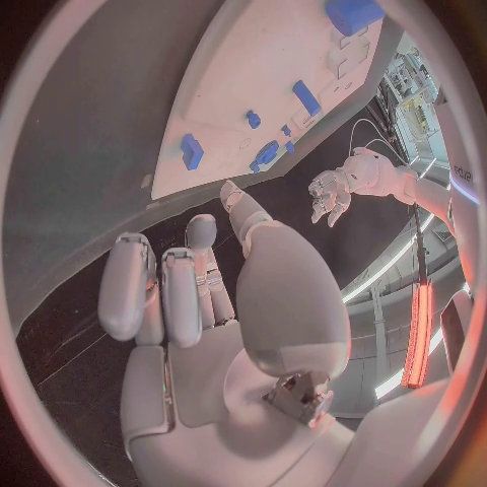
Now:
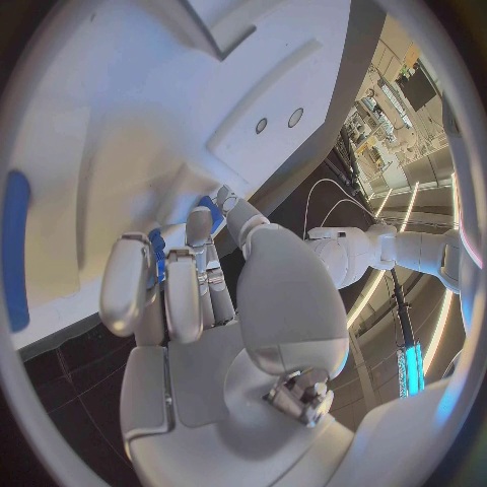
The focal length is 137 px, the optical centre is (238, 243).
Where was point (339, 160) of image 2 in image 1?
[379, 109]
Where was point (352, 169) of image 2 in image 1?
[389, 119]
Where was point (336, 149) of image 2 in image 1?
[377, 99]
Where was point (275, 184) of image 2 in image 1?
[330, 117]
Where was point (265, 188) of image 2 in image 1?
[325, 118]
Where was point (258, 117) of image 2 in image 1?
[335, 87]
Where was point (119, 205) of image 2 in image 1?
[292, 106]
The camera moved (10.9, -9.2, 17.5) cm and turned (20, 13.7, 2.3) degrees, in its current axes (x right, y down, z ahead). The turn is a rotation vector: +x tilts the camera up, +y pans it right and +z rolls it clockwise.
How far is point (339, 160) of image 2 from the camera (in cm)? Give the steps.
In image 1: (379, 109)
Lens distortion: too large to triangulate
Depth ≈ 55.0 cm
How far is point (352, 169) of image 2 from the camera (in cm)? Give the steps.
In image 1: (389, 119)
Lens distortion: too large to triangulate
Depth ≈ 47.9 cm
